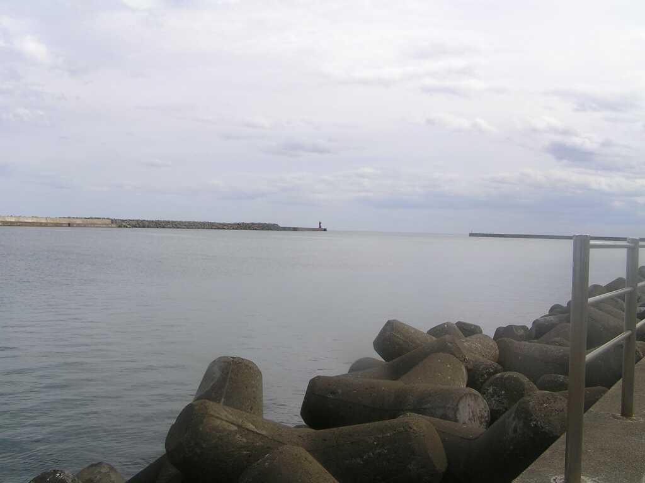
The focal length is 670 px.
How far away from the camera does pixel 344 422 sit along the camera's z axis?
5.36 metres

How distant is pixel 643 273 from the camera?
54.7ft

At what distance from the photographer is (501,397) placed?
18.9 ft

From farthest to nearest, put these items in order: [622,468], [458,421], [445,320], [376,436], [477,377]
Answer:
1. [445,320]
2. [477,377]
3. [458,421]
4. [376,436]
5. [622,468]

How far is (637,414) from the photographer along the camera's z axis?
4.28m

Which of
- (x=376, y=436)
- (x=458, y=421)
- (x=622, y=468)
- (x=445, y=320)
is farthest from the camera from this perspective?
(x=445, y=320)

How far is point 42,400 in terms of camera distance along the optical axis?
8656 mm

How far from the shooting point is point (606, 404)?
4.55 metres

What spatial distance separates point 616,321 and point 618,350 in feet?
4.64

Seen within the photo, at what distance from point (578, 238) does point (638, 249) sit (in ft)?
3.75

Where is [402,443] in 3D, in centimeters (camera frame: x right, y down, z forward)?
(47, 119, 394)

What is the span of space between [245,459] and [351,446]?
650 millimetres

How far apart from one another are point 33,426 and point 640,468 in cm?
653

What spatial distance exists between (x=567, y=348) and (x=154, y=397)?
209 inches

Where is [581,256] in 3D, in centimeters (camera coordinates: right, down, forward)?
(109, 6, 280)

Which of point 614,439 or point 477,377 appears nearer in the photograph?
point 614,439

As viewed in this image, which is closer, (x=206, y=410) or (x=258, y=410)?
(x=206, y=410)

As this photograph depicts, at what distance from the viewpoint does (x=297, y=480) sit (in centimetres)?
344

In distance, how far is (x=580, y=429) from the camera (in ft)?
9.67

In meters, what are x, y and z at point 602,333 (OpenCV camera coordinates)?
(3.22, 1.06, 7.66)

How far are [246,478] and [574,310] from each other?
6.43 ft

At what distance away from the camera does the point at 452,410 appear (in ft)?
16.5

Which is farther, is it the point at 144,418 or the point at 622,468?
the point at 144,418
